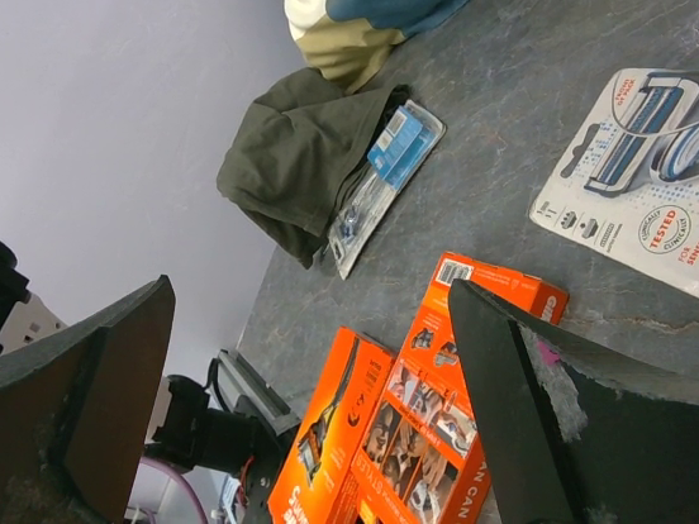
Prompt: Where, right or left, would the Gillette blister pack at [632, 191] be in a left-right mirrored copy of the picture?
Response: left

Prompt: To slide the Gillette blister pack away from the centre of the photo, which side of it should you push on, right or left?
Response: left

